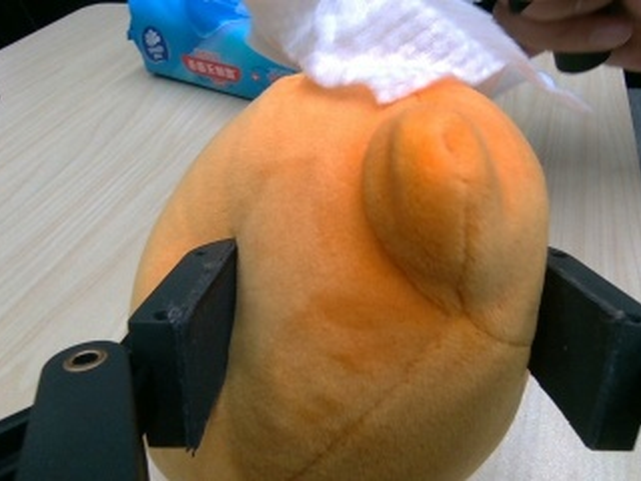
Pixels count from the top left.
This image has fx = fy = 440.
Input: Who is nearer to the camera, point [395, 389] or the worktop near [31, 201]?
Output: point [395, 389]
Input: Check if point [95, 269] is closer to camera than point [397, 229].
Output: no
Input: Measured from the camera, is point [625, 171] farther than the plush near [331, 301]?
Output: yes
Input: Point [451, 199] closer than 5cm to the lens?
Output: no
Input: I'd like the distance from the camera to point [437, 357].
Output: about 7.4cm
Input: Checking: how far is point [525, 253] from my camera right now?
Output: about 7.5cm
